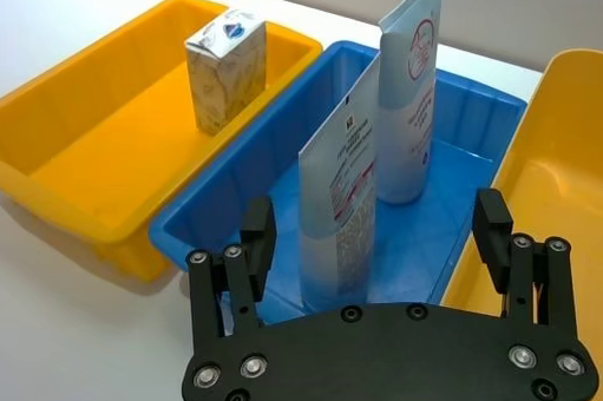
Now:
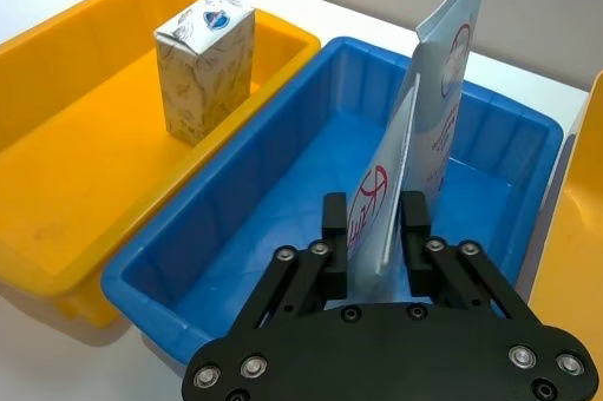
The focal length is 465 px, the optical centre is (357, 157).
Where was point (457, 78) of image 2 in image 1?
[427, 65]
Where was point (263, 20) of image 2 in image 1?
[273, 30]
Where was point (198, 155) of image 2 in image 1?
[222, 138]
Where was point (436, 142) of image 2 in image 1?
[411, 118]
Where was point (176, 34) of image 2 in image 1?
[202, 43]
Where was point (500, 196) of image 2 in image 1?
[485, 172]
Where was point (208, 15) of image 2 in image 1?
[227, 27]
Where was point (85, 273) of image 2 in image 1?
[137, 226]
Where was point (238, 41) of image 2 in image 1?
[253, 48]
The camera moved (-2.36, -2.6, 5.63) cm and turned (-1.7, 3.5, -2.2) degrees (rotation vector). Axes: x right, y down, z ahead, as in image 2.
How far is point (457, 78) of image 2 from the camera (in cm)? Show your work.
In image 1: (427, 65)
Lens distortion: small
Corrected for the turn = (427, 65) rotated by (1.7, -3.5, 2.2) degrees = (402, 54)
Parallax in x = 402 - 457 = -55 px
Pixels from centre = 402 - 357 = 45 px
Depth = (focal length × move right - pixels from centre × move ahead) / parallax = (465 × (-2.36) - 45 × 5.63) / (-55) = (-1097.4 - 253.35) / (-55) = -1350.75 / (-55) = 24.6 cm
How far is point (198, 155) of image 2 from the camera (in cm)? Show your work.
In image 1: (222, 138)
Lens distortion: small
Corrected for the turn = (222, 138) rotated by (1.7, -3.5, 2.2) degrees = (191, 118)
Parallax in y = 118 - 155 = -37 px
Pixels from centre = 118 - 157 = -39 px
Depth = (focal length × move down - pixels from centre × move ahead) / parallax = (465 × (-2.6) - (-39) × 5.63) / (-37) = (-1209 - (-219.57)) / (-37) = -989.43 / (-37) = 26.7 cm
